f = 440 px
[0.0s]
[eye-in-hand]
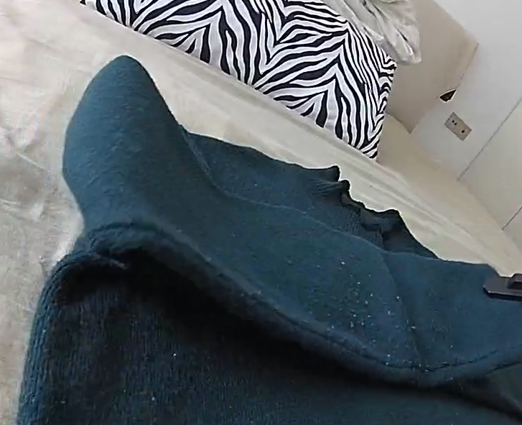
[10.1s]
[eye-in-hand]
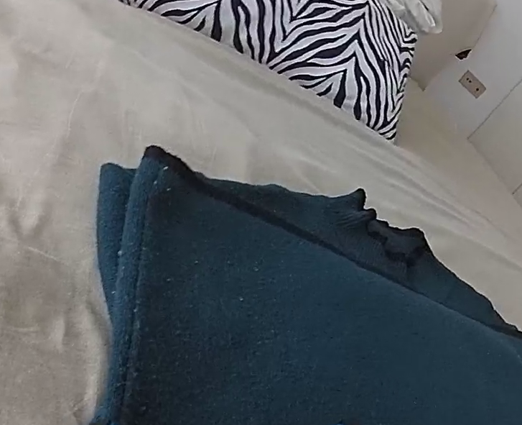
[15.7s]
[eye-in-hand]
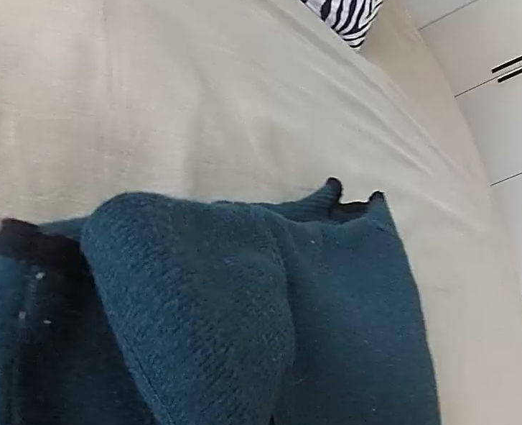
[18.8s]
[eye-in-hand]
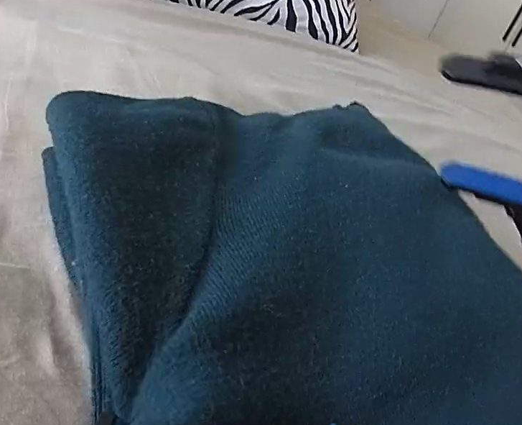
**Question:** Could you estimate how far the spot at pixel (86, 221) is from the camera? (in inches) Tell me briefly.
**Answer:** Roughly 5.6 inches.

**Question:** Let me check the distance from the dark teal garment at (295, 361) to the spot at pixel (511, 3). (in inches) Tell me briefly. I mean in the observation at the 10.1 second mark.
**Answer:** About 92.2 inches.

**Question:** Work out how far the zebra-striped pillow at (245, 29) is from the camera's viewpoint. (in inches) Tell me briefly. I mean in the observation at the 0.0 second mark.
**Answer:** About 28.0 inches.

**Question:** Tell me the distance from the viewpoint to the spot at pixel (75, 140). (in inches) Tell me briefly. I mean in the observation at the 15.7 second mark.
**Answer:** Looks like 6.7 inches.

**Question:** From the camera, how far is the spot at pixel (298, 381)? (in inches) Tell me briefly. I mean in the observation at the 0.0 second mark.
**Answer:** About 7.0 inches.

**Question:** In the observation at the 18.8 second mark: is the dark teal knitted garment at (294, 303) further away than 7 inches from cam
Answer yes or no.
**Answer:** No

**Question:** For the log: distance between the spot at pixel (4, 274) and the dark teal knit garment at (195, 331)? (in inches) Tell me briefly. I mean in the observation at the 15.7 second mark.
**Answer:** Looks like 2.3 inches.

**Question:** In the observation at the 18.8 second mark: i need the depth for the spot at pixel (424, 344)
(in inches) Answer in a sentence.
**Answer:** I'd say 5.6 inches.

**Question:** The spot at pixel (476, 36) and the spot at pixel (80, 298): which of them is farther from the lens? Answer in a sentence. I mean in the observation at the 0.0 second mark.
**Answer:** The spot at pixel (476, 36) is further away.

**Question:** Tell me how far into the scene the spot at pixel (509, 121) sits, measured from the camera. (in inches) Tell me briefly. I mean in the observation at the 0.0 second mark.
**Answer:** About 86.7 inches from the camera.

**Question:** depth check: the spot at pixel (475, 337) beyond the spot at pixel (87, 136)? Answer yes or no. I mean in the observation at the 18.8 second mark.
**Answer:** No

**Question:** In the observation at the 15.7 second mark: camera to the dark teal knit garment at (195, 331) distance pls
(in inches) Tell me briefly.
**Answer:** Looks like 3.6 inches.

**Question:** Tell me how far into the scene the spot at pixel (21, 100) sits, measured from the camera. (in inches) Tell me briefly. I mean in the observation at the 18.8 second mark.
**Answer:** About 9.2 inches from the camera.

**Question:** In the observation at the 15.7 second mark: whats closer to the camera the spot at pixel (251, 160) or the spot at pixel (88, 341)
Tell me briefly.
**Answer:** Looks like the spot at pixel (88, 341).

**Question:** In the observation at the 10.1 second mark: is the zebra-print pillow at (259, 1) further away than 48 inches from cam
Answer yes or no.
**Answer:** No

